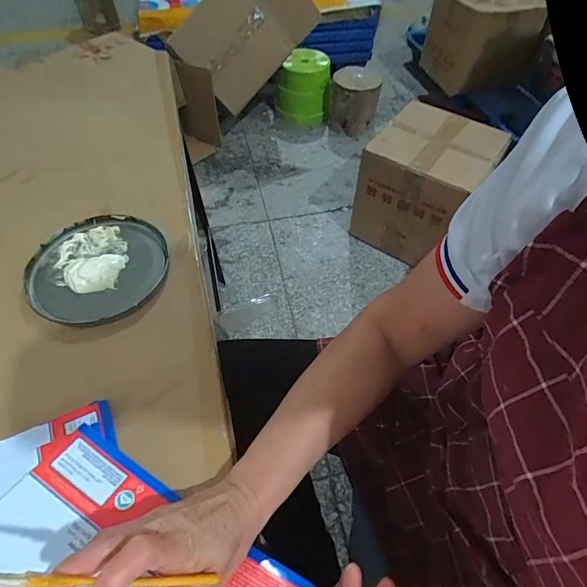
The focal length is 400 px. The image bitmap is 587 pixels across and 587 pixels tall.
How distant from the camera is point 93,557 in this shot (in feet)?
0.773

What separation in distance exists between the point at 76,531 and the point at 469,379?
363mm

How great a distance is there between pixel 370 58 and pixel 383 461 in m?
2.380

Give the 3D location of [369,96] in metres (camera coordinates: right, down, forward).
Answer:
(0.378, -0.985, 1.977)

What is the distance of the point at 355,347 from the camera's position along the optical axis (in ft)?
1.222

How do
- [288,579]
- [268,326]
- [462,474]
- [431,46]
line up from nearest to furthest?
[288,579] < [462,474] < [268,326] < [431,46]

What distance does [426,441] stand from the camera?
0.420 m

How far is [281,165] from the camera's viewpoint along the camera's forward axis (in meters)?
1.879

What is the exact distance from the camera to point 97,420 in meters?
0.378

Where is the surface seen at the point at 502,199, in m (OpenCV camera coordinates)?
(0.133, -0.060, 0.252)

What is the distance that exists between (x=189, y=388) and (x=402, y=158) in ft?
3.457

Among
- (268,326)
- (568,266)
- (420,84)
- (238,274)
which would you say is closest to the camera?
(568,266)

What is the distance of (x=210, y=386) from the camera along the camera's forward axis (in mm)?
421

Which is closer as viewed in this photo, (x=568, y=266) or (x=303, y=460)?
(x=568, y=266)

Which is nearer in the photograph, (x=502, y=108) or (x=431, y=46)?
(x=502, y=108)

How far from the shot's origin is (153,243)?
0.520m

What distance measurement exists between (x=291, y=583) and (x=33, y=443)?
0.261 meters

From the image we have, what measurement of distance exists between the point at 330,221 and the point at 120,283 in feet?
4.112

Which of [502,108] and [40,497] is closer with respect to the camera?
[40,497]

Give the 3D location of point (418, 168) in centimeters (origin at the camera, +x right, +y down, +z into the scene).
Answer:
(38.3, -38.3, 121.4)

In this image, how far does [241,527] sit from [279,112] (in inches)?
86.81

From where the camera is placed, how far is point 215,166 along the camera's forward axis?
1.832 metres

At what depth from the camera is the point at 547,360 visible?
0.215 meters
